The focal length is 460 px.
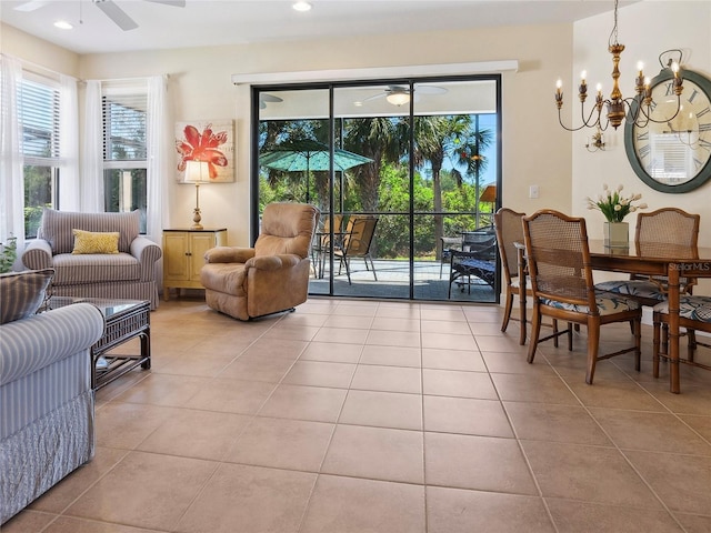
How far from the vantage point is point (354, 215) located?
16.8ft

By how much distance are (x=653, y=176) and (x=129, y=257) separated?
478cm

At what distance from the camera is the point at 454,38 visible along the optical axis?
4629mm

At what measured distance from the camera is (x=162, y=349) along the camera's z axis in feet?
10.4

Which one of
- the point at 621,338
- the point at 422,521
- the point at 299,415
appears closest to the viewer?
the point at 422,521

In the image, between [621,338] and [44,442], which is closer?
[44,442]

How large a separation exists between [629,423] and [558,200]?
2935 millimetres

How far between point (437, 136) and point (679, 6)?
7.33ft

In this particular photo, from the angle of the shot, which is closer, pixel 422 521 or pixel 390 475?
pixel 422 521

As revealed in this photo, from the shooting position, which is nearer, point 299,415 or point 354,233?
point 299,415

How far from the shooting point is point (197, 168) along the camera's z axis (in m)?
4.88

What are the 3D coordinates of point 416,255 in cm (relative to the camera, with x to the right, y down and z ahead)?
(66, -12, 502)

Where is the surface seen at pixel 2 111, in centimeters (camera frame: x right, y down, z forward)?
(-335, -147, 437)

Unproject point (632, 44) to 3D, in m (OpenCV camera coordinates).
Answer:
(2.43, -1.94, 4.02)

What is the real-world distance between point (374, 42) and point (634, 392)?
4.00 meters

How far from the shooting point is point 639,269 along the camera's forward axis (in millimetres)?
2537

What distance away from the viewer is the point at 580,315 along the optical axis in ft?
8.55

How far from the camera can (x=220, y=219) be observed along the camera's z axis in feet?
17.1

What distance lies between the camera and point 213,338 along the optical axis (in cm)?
346

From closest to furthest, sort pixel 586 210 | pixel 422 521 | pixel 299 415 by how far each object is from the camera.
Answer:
pixel 422 521 < pixel 299 415 < pixel 586 210

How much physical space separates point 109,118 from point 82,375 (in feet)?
15.4

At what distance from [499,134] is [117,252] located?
405 cm

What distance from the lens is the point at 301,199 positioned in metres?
5.22
